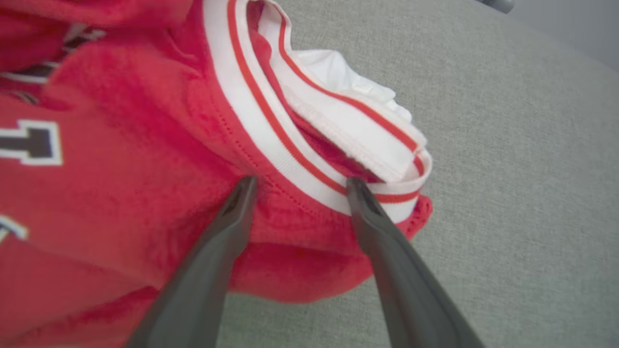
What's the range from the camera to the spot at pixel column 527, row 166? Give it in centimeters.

16.9 cm

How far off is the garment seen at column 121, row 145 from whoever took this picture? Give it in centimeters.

9.2 cm

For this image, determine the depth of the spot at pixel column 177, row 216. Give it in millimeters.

94 mm

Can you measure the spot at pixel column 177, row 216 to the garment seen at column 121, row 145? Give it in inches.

1.4 in

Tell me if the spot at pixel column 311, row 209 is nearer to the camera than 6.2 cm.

No

